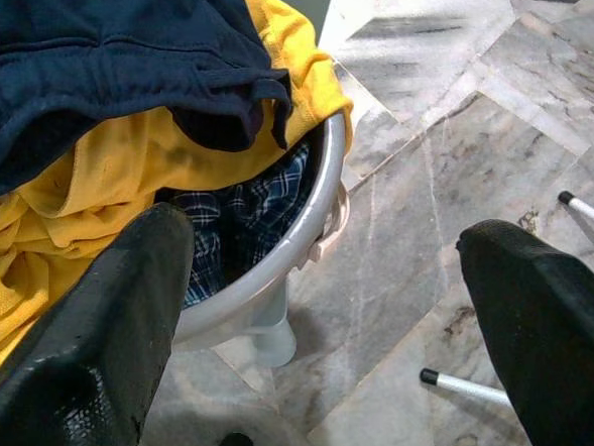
Query: I want to know how far pixel 358,229 is from the camera.
Result: 0.909 meters
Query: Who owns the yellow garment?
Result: The photo doesn't show who owns the yellow garment, so I can't tell.
Query: Please tell me the depth of the blue plaid cloth at 239,220 as seen from the camera.
Result: 0.303 meters
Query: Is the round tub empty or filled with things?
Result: filled with things
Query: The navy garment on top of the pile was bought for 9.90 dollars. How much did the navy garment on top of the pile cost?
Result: 9.90 dollars
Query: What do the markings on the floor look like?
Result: The floor has pale and grey marble-like veins and blotches.
